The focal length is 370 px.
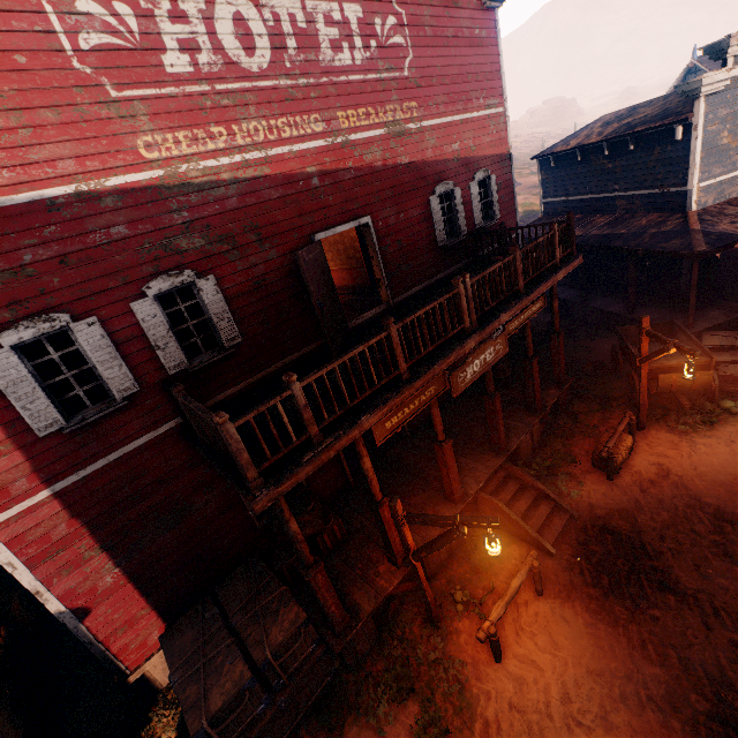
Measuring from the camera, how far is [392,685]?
654 centimetres

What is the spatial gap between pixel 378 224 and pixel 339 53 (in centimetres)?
356

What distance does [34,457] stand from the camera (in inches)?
223

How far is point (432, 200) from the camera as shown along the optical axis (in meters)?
10.5

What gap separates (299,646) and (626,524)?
7.16m

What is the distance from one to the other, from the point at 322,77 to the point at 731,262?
1857cm

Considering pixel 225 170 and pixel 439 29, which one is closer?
pixel 225 170

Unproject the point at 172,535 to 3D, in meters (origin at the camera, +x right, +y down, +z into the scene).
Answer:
(-3.83, 3.25, 7.20)

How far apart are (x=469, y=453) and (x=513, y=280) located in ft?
15.0

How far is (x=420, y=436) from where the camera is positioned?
11117mm

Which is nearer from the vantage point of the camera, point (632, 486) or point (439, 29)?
point (632, 486)

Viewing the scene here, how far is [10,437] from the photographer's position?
18.0 ft

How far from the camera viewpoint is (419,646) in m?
6.97

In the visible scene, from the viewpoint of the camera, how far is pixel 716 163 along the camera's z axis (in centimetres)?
1219

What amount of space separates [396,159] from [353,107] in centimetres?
159

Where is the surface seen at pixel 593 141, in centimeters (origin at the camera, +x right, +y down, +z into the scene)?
(919, -933, 1512)

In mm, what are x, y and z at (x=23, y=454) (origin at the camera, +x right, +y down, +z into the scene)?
(-5232, 1301, 5590)

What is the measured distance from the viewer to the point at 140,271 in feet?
20.4

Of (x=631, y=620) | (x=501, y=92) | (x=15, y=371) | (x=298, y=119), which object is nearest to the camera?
(x=15, y=371)

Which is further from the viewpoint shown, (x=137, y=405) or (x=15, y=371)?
(x=137, y=405)

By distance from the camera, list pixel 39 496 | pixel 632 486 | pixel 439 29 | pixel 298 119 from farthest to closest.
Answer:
pixel 439 29 → pixel 632 486 → pixel 298 119 → pixel 39 496

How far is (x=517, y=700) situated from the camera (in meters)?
5.96

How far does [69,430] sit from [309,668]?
5.67 m
